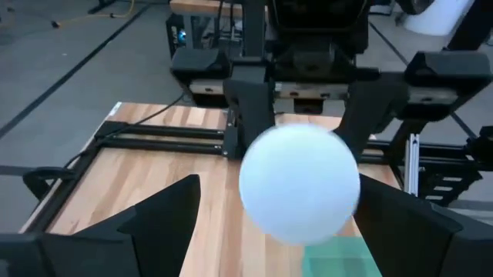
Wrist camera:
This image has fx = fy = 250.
Prompt: Tell me whether the green tray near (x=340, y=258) is left or right of the end effector.
Response: right

Prompt: Wrist camera view: which way, up or down, to aim the gripper at the green tray?
Response: down

Prompt: Question for the scene: gripper goes 0.4 meters ahead in its facing direction — is the green tray still beyond it?
Response: no

